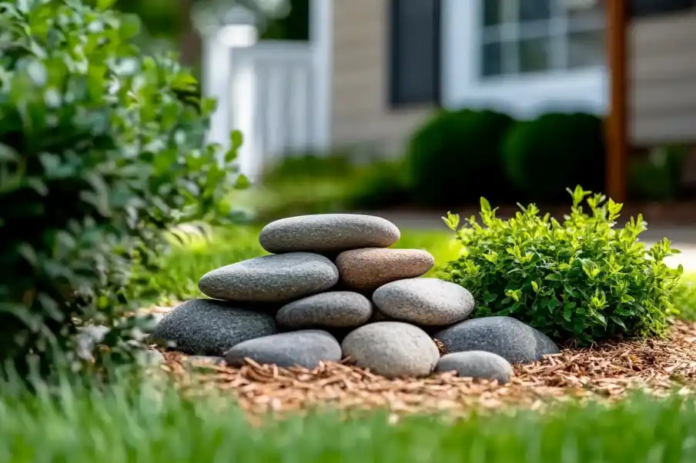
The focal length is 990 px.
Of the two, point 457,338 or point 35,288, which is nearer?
point 35,288

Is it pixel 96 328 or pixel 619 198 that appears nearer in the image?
pixel 96 328

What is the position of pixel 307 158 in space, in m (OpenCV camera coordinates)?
(-0.53, -0.97, 13.03)

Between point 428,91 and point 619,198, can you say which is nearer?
point 619,198

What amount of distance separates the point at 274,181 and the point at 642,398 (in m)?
10.0

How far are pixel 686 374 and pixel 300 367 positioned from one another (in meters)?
1.39

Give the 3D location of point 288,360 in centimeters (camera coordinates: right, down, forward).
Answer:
(-20, 43, 330)

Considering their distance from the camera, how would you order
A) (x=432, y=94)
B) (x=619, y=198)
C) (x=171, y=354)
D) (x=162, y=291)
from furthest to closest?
1. (x=432, y=94)
2. (x=619, y=198)
3. (x=162, y=291)
4. (x=171, y=354)

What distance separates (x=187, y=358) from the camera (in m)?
3.46

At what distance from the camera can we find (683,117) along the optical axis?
32.3 ft

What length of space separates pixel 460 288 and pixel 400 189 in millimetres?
7545

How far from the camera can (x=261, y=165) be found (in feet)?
44.3

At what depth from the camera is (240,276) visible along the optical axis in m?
3.64

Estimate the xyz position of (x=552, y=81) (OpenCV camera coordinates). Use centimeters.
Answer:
(225, -165, 1086)

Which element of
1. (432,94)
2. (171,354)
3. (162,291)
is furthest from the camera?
(432,94)

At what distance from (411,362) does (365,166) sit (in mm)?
9065

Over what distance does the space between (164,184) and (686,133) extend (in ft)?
26.0

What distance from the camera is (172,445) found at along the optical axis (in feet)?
7.49

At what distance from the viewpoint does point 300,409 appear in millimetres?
2844

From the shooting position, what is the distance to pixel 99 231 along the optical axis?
2742 mm

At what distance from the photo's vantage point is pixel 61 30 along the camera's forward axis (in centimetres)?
347

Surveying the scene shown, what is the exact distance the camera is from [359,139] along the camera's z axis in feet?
42.7

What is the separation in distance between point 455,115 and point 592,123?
1.48m
